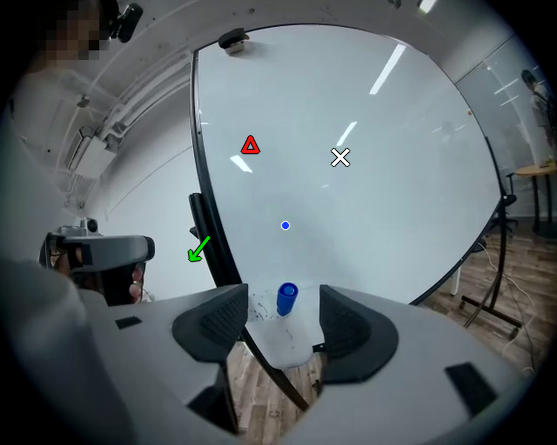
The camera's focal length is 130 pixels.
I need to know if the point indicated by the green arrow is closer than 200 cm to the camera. yes
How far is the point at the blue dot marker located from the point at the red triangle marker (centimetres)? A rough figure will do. roughly 13 cm
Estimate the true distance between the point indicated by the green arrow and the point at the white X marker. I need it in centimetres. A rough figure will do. roughly 149 cm
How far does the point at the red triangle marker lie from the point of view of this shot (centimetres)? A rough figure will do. roughly 18 cm
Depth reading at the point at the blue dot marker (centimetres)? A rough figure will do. roughly 18 cm
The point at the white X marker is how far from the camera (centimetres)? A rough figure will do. roughly 17 cm
